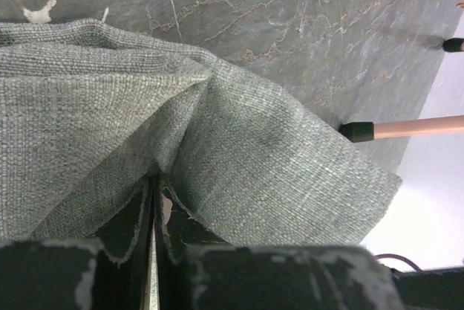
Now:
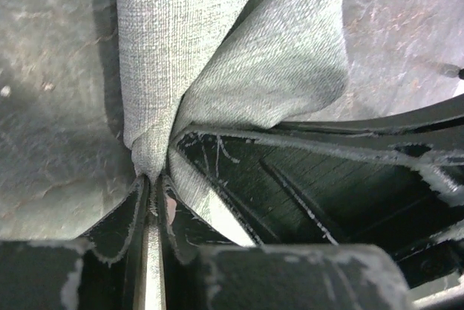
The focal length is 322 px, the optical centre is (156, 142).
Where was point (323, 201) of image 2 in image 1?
moved
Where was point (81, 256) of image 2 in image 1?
on the gripper
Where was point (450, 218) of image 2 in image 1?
moved
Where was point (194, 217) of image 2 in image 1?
on the gripper
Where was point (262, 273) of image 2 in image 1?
on the gripper
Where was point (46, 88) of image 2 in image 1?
out of view
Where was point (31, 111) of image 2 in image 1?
out of view
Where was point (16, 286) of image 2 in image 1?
on the gripper
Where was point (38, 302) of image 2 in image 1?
on the gripper
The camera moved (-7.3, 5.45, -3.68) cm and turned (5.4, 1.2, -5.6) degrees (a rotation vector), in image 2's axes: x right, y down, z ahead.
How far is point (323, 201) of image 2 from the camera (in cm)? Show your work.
Match in image 1: it moved, so can't triangulate
Depth by eye ≈ 11.7 cm
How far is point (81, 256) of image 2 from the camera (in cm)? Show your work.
Match in image 1: it moves with the camera, so can't triangulate
Depth by eye ≈ 3.4 cm
